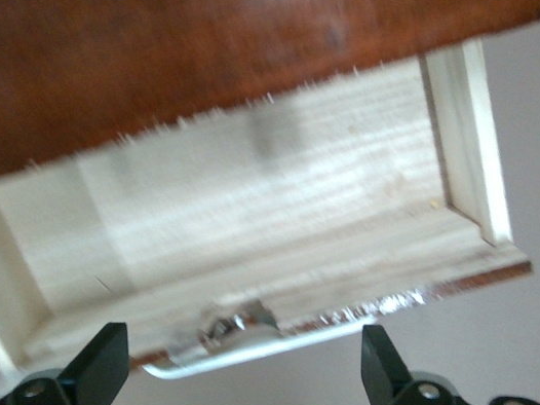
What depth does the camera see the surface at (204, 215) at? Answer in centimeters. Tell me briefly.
27.9 cm, roughly.

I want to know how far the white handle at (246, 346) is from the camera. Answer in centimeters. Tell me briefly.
23.2 cm, roughly.

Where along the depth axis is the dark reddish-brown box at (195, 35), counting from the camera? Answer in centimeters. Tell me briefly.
16.3 cm.

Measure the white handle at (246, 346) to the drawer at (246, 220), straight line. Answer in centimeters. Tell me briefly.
Roughly 8.6 cm in a straight line.

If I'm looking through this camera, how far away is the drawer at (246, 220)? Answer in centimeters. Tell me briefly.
Maybe 28.0 cm.

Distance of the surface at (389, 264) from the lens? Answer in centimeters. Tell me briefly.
Its depth is about 24.1 cm.

